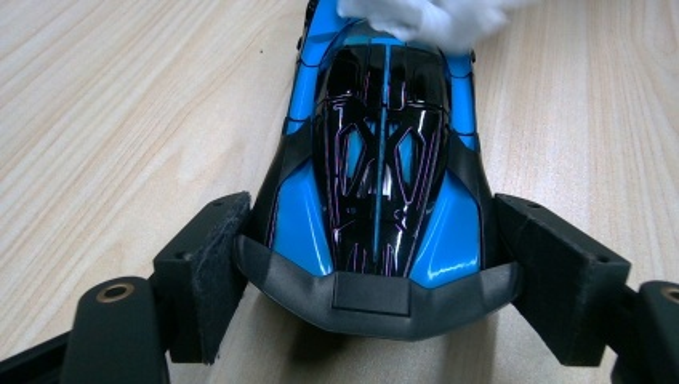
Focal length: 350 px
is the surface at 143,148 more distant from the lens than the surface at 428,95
yes
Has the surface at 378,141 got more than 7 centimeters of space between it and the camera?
yes
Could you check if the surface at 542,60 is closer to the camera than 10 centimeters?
no
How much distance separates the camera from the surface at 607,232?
11.6 centimeters
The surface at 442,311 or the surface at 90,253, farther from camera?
the surface at 90,253
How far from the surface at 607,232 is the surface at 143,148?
17.3 centimeters
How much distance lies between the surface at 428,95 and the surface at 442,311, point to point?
5.6 centimeters
